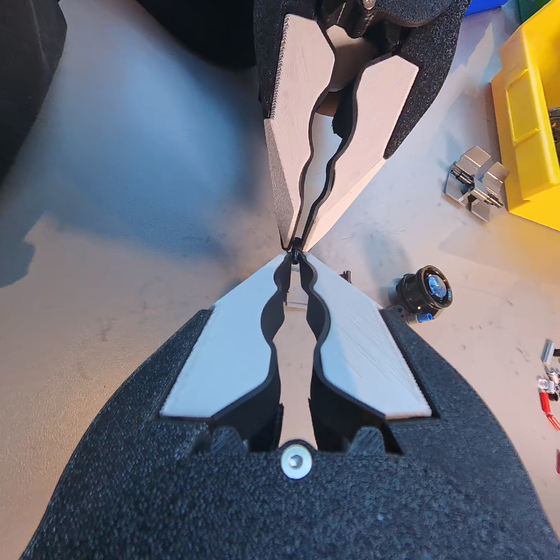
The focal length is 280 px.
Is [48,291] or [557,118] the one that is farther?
[557,118]

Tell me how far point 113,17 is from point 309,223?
0.21 meters

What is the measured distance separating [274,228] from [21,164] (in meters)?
0.14

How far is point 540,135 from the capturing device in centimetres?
23.6

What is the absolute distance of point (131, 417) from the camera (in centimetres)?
6.5

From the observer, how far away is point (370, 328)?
0.281 feet

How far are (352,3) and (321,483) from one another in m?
0.17

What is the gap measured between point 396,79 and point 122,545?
175mm

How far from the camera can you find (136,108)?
0.625 ft

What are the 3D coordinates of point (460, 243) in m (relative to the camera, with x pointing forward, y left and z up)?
(0.242, -0.167, 0.033)

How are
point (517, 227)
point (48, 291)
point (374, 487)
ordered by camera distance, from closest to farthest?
point (374, 487) → point (48, 291) → point (517, 227)

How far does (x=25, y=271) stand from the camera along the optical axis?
151 mm

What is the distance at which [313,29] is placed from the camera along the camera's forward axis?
0.12 meters

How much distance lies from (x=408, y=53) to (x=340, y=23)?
0.04 metres

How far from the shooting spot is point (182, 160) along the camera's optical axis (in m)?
0.19

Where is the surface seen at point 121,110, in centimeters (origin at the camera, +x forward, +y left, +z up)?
(18.8, 9.9, 10.8)

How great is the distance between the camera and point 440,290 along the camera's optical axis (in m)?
0.18

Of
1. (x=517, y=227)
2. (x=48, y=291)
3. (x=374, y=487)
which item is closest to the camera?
(x=374, y=487)

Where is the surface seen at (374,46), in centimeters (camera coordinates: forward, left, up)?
(13.5, -4.8, 11.5)

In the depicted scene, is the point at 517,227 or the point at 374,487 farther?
the point at 517,227

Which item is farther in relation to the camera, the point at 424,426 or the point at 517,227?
the point at 517,227

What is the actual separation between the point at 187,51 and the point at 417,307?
24.9cm

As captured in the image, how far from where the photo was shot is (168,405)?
0.220 ft
